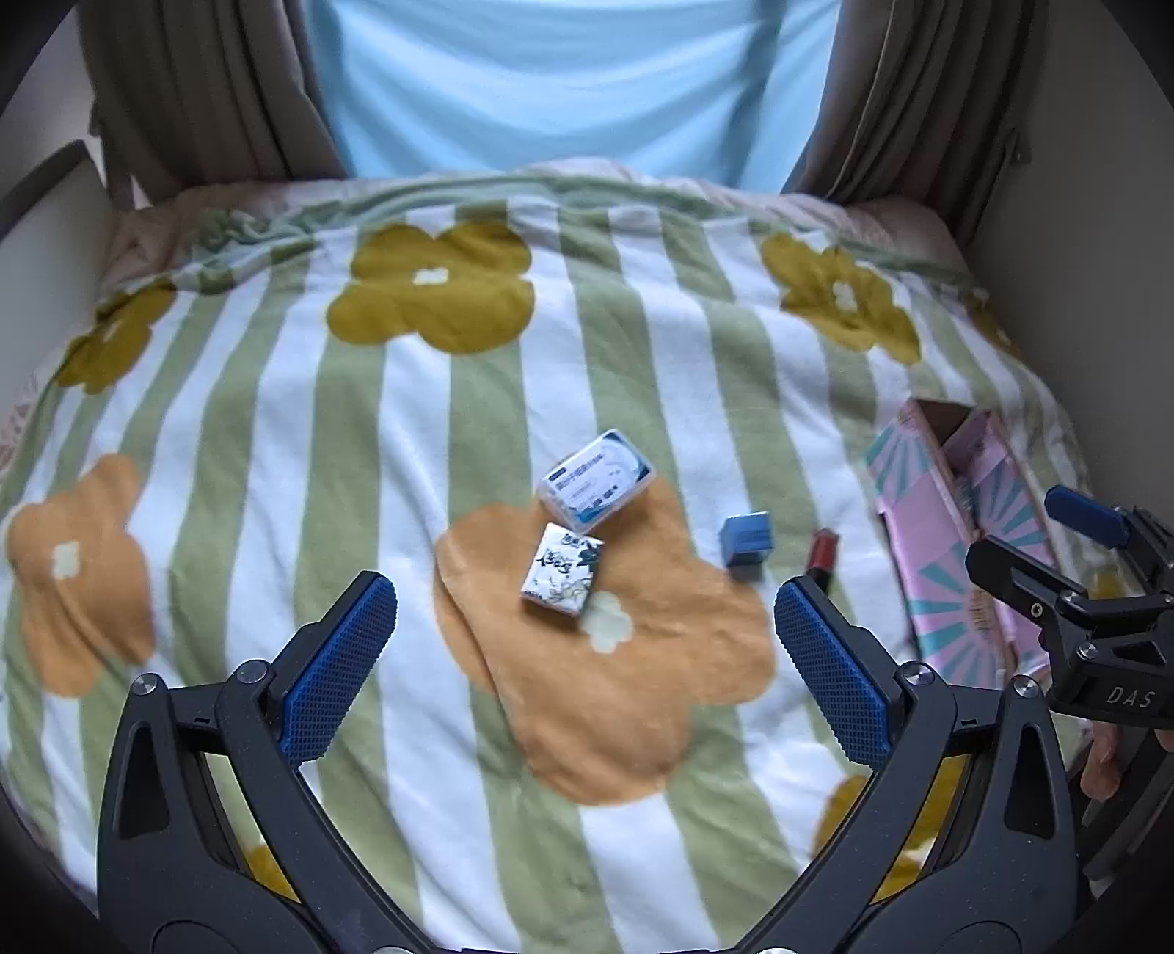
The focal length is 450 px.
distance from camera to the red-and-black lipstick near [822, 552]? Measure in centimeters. 36.8 centimeters.
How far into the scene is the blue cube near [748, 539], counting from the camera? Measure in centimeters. 35.8 centimeters.
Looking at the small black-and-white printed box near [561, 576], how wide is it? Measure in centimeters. 4.9 centimeters.
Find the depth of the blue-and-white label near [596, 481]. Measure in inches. 14.5 inches.
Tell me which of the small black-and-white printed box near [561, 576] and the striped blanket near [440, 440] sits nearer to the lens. The small black-and-white printed box.
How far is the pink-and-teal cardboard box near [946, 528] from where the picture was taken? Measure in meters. 0.309 meters.
